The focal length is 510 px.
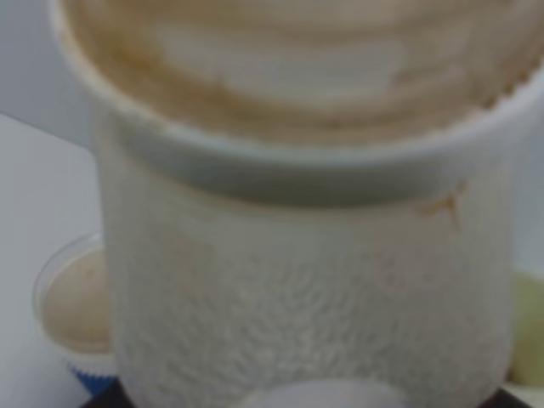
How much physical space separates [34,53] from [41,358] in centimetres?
27.0

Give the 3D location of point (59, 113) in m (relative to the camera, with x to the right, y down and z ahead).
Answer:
(-0.199, -0.089, 0.489)

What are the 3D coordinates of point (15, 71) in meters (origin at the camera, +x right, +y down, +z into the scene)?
(-0.235, -0.125, 0.479)

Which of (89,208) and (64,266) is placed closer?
(64,266)

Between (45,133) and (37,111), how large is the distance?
2.3cm

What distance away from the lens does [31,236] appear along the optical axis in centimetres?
40.8

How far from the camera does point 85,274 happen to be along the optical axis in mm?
278

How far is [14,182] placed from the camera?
1.502 ft

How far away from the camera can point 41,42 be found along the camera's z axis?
0.439 metres

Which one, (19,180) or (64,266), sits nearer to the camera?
(64,266)

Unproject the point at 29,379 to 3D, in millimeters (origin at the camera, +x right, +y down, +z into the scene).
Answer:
(-145, 104, 311)

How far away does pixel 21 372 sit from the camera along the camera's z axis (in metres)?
0.315

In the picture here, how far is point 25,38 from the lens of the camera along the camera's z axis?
0.445 m

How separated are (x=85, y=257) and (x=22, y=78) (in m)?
0.282

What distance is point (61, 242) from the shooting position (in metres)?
0.405

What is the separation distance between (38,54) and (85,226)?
0.160 metres

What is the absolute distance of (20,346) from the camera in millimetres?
329

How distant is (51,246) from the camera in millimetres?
401

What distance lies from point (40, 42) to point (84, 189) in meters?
0.129

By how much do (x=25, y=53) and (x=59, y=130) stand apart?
78 mm
